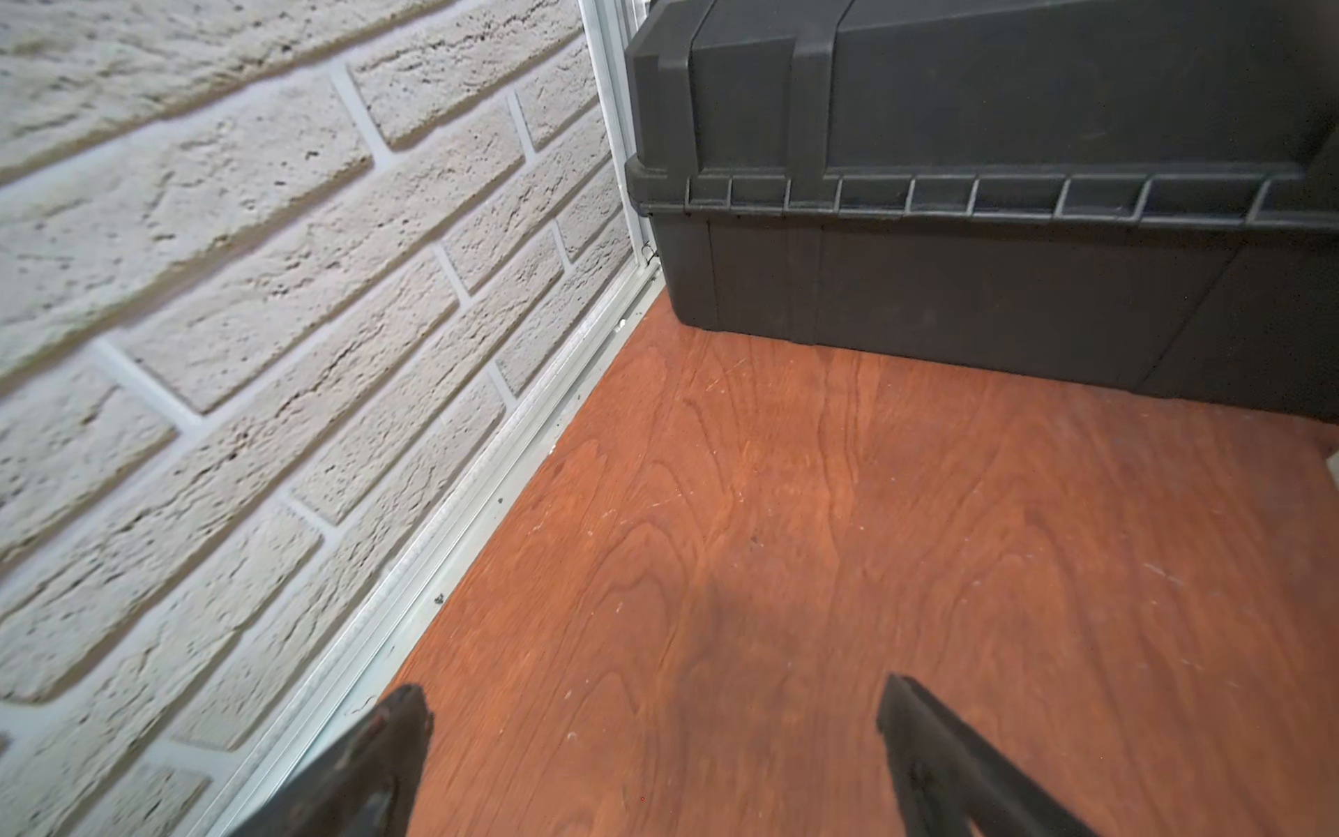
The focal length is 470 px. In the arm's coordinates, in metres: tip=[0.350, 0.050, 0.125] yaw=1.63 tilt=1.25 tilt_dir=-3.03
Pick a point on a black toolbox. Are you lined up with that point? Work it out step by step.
Black toolbox: at (1034, 187)
Spot straight below the gripper: (714, 795)
Error right in the image ~ 0.160 m
Error up in the image ~ 0.173 m
Image right, in the arm's axes = (cos(yaw), sin(yaw)) = (cos(1.63), sin(1.63)) = (-0.059, 0.998)
Image up, in the arm's axes = (-sin(yaw), cos(yaw)) = (-0.998, -0.059)
Move = error right * image right + error up * image up = 0.160 * (-0.059, 0.998) + 0.173 * (-0.998, -0.059) = (-0.182, 0.149) m
Target = tip + move = (0.350, 0.050) + (-0.182, 0.149) = (0.168, 0.199) m
Length of the move = sqrt((-0.182)**2 + 0.149**2) = 0.235 m
Lined up (within 0.02 m)? 0.235 >= 0.02, so no
